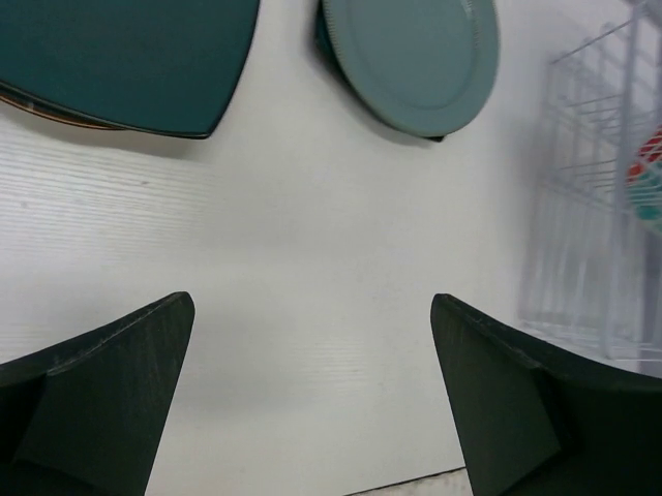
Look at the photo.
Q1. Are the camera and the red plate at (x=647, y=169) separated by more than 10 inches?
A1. Yes

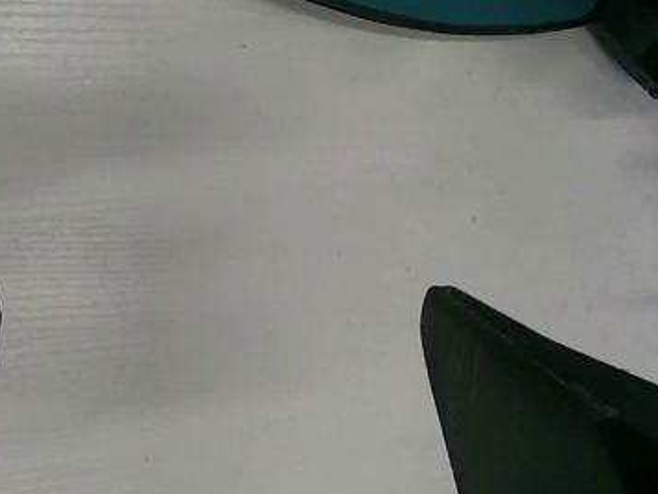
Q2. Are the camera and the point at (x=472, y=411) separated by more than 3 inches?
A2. Yes

